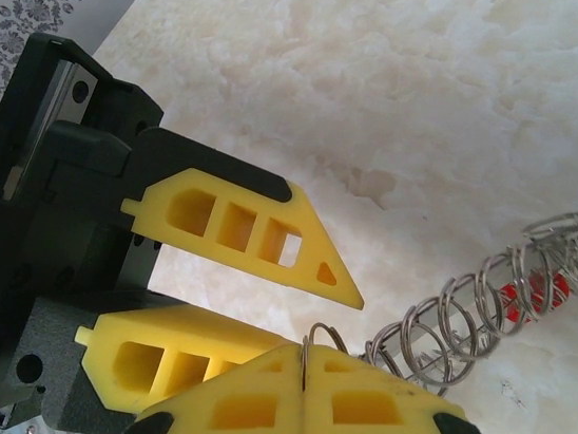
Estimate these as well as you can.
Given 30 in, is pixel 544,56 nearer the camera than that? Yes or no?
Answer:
Yes.
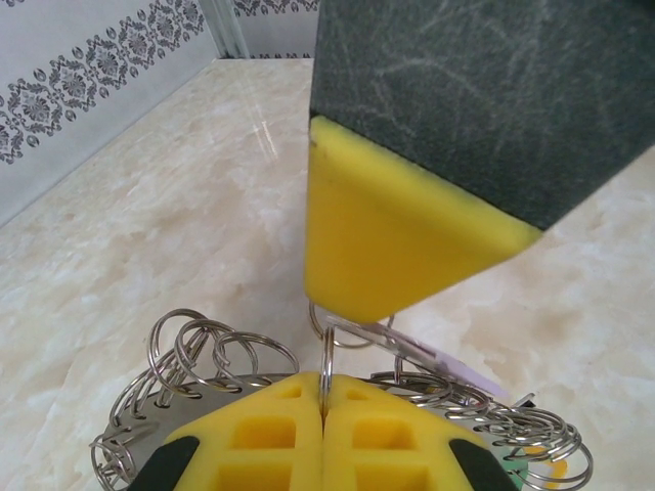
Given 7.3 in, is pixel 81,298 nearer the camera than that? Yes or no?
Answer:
No.
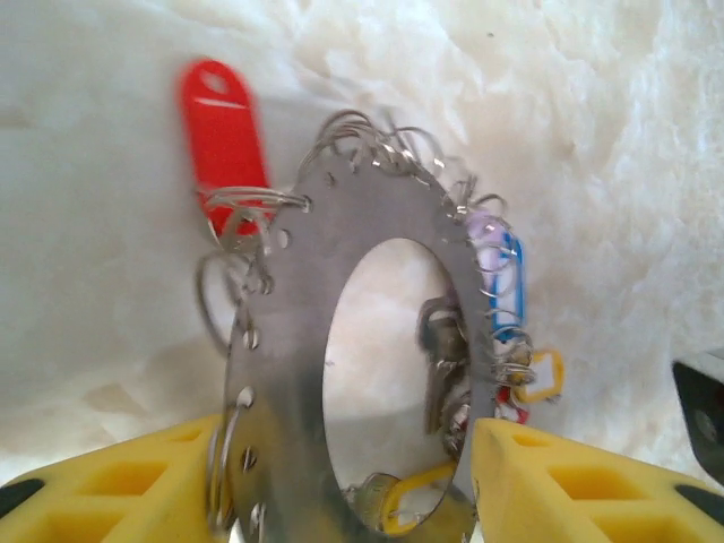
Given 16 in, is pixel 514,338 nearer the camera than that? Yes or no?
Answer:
Yes.
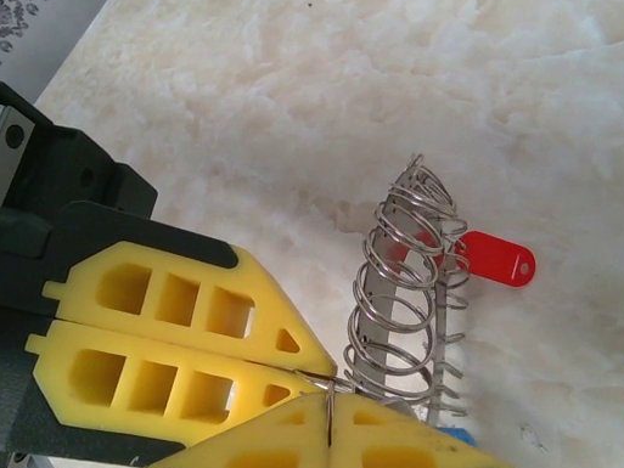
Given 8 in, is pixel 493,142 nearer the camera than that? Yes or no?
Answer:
No.
